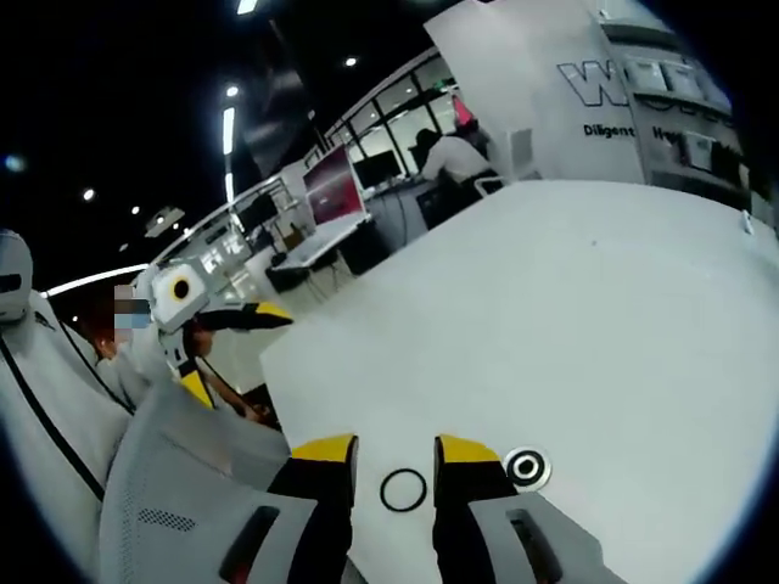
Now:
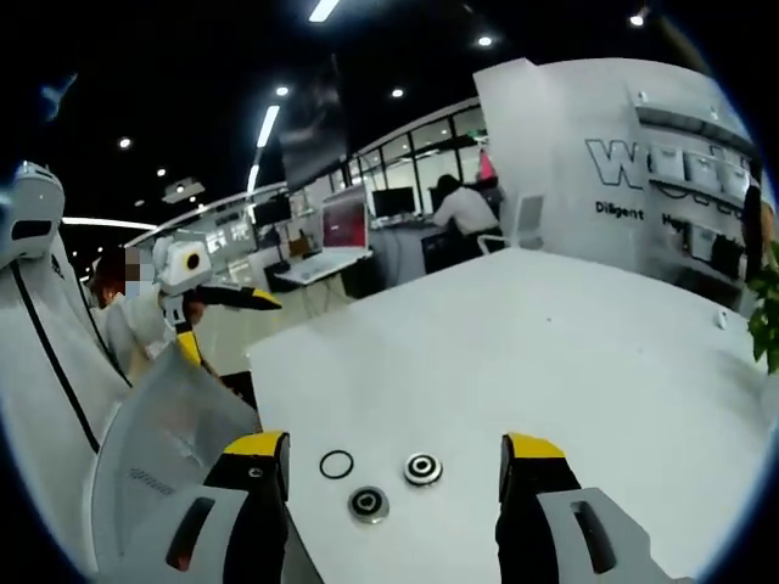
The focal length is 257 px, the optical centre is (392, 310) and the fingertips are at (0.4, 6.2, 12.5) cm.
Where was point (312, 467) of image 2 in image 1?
[371, 499]
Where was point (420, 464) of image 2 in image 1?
[523, 465]
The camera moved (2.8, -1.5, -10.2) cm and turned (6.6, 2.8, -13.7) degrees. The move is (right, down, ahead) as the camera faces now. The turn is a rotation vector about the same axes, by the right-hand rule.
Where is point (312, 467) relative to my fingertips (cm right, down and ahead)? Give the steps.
Match in image 1: (371, 499)
Lens distortion: noticeable, but triangulation still works here
Corrected for the turn = (371, 499) rotated by (-6.6, -2.8, 13.7) degrees = (303, 538)
Shift in y = 538 − 467 = 71 px
Pixels from centre = 538 − 310 = 228 px
Depth = (focal length × move down − pixels from centre × move ahead) / shift = (257 × (-1.5) − 228 × (-10.2)) / 71 = (-385.5 − (-2325.6)) / 71 = 1940.1 / 71 = 27.3 cm
Right of the camera ≈ -10.3 cm
Down from the camera ≈ 20.1 cm
From the fingertips = (right, down, depth) − fingertips = (-10.3, 20.1, 27.3) − (0.4, 6.2, 12.5) = (-10.7, 13.9, 14.8) cm
If I closed now, would that point be between the fingertips? no
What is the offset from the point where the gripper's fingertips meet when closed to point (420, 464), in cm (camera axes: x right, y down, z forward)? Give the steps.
Match in image 1: (523, 465)
Lens distortion: too large to triangulate
Depth ≈ 24.2 cm
Right of the camera ≈ 3.0 cm
Down from the camera ≈ 16.6 cm
From the fingertips = (right, down, depth) − fingertips = (3.0, 16.6, 24.2) − (0.4, 6.2, 12.5) = (2.6, 10.4, 11.7) cm
If I closed now, would that point be between the fingertips? no
